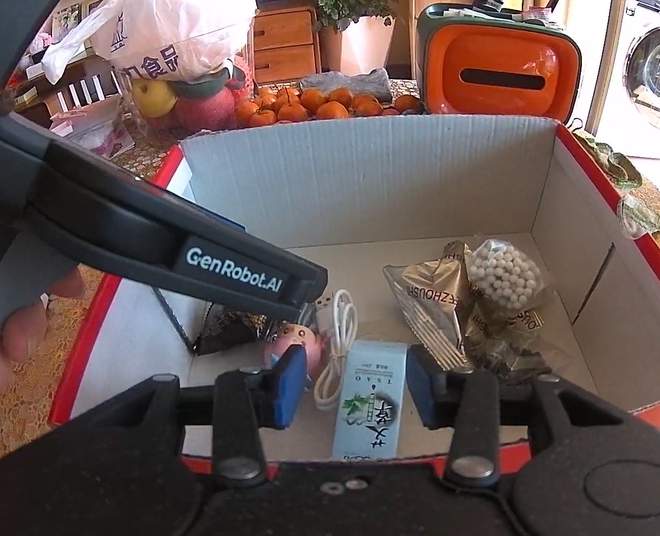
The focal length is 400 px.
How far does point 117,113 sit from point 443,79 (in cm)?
47.5

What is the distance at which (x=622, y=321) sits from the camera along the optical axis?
18.0cm

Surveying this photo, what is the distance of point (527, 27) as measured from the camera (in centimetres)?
32.4

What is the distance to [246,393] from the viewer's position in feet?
0.272

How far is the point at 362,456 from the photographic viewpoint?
17.1 cm

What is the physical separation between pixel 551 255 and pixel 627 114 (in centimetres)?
151.1

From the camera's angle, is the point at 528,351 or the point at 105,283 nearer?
the point at 105,283

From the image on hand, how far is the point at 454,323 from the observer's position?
212mm

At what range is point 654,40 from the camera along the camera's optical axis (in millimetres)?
928

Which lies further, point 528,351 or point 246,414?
point 528,351

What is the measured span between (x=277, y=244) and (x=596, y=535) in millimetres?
302

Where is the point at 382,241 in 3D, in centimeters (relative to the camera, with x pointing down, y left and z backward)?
(-2.1, -4.3, -31.9)

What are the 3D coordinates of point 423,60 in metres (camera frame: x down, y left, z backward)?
(-0.232, -0.101, -0.389)

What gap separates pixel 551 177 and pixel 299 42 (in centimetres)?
145.2

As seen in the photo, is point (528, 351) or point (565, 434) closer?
point (565, 434)

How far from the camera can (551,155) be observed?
25.4cm

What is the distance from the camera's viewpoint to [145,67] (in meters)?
0.406
